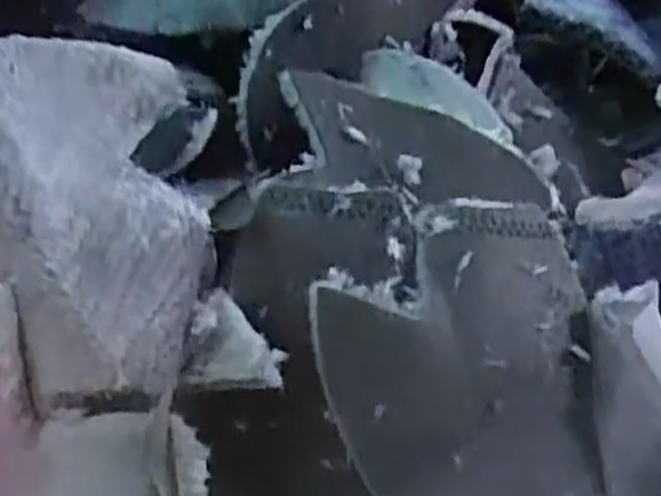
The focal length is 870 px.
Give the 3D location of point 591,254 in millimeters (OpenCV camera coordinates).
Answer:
(148, 4, 495)

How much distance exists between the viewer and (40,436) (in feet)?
1.21

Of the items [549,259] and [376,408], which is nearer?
[376,408]

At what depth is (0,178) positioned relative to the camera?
383mm

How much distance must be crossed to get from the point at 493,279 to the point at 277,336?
0.395ft

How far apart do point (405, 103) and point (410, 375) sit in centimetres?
17.9

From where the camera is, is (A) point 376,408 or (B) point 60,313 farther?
(A) point 376,408

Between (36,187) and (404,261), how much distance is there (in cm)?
19.0

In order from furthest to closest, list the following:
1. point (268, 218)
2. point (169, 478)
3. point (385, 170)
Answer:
point (385, 170), point (268, 218), point (169, 478)

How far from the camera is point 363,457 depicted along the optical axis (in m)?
0.42

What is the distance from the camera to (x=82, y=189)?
0.40 metres

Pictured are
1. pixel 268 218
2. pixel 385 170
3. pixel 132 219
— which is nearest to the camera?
pixel 132 219

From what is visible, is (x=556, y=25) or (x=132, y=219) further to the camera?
(x=556, y=25)

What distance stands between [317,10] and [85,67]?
18.9cm

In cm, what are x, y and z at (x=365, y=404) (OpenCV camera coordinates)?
(1.7, 7.8, 42.8)

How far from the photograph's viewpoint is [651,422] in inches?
18.16

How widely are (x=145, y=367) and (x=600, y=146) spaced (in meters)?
0.46

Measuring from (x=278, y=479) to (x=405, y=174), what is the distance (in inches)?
7.58

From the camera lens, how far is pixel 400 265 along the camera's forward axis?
0.46 metres

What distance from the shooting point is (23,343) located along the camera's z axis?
1.217 ft

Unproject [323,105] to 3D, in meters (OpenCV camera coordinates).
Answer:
(-0.004, -0.083, 0.507)

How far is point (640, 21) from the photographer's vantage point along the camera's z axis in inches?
29.02

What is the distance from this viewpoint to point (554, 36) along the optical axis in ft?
2.29
